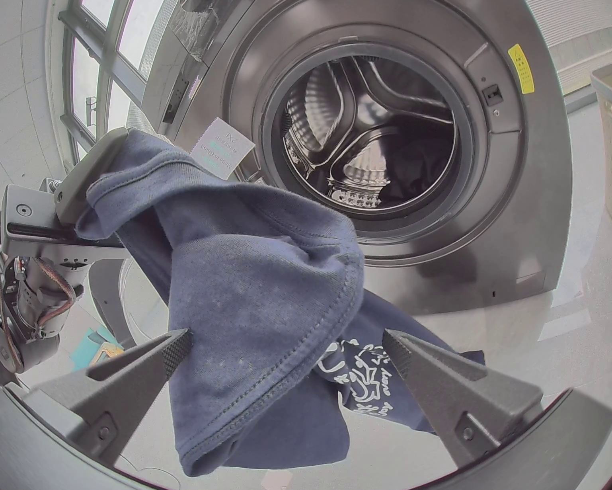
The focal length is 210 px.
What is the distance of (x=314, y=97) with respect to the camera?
0.47m

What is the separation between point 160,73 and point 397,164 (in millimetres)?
495

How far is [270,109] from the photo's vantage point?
0.838ft

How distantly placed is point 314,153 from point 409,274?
439 mm

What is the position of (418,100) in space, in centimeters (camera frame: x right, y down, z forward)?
(26.9, -32.3, 38.2)

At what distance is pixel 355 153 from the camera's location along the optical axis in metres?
0.56

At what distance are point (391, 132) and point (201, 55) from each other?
1.496ft

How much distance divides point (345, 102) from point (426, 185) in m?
0.28

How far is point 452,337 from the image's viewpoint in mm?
432

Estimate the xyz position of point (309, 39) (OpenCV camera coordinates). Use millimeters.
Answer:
(12, -240, 175)

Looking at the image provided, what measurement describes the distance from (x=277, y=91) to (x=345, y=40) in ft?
0.36

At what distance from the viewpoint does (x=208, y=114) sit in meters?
0.28

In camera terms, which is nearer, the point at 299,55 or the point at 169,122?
the point at 299,55

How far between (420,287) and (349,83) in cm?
49.7

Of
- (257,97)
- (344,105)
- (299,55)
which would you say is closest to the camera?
(299,55)

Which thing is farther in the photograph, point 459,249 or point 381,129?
point 381,129

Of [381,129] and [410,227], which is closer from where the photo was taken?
[410,227]

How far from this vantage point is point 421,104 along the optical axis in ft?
1.27

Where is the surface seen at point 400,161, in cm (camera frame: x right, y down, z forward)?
(20.5, -17.2, 40.2)

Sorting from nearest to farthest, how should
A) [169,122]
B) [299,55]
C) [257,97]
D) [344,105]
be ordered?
[299,55] → [257,97] → [169,122] → [344,105]

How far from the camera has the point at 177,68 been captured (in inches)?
8.44

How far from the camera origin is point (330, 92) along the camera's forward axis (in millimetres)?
444

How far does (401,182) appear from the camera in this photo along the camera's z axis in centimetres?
40.8
